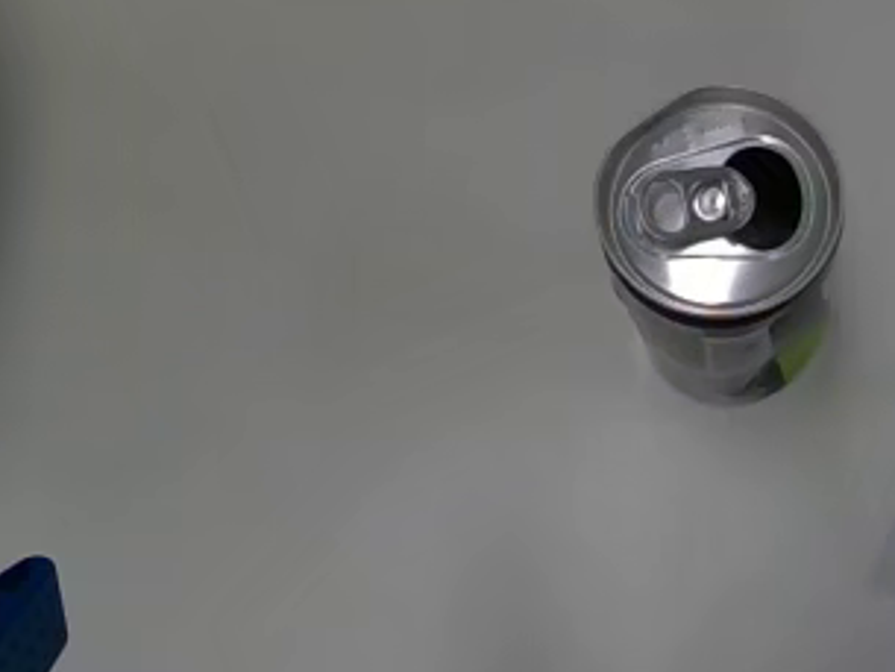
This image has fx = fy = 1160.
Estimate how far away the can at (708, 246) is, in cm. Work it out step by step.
Actual span ~ 4.9 cm
Edges: (603, 246), (837, 246)
Apparent span = 837 - 603 = 234 px
Depth = focal length * actual span / apparent span = 1160 * 4.9 / 234 = 24.3 cm
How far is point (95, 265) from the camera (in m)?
0.391
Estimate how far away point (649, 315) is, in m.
0.254
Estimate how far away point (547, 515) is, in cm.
33.3
